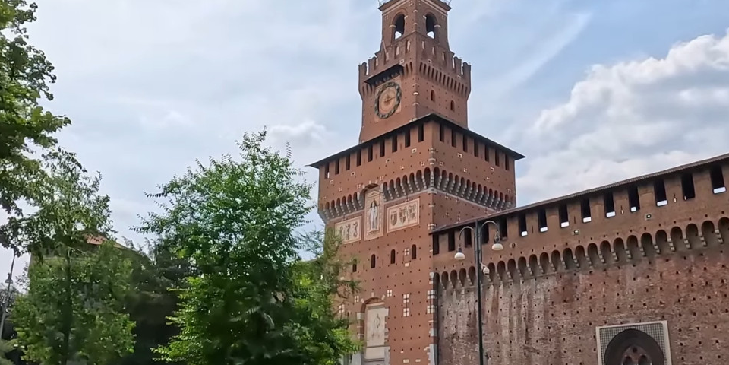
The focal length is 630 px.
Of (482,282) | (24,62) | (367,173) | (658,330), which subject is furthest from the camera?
(367,173)

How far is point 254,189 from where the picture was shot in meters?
19.7

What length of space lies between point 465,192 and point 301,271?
58.1ft

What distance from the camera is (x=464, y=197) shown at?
35726 mm

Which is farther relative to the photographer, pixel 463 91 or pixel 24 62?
pixel 463 91

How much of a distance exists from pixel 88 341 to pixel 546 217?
65.2 ft

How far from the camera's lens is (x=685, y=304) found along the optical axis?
78.3 feet

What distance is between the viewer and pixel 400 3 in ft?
138

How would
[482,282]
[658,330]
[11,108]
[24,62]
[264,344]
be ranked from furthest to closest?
[482,282], [658,330], [264,344], [24,62], [11,108]

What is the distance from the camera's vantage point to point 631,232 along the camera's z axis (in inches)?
1009

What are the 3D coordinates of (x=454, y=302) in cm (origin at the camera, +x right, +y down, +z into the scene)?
(461, 611, 3222)

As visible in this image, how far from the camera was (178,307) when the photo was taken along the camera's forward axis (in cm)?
4051

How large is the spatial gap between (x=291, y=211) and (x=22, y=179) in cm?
740

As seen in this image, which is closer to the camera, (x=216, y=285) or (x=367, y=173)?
(x=216, y=285)

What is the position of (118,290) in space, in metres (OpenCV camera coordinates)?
(-9.64, 4.22, 25.21)

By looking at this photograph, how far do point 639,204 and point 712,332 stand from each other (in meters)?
5.60

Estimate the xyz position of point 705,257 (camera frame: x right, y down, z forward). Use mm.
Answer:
(12969, 2846, 23667)

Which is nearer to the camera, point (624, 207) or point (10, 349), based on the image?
point (624, 207)

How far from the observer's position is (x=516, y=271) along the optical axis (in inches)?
1175

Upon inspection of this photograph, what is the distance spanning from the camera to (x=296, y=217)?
19787mm

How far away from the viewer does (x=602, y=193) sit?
88.3 feet

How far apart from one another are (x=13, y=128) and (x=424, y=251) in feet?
85.3

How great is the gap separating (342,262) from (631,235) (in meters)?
13.2
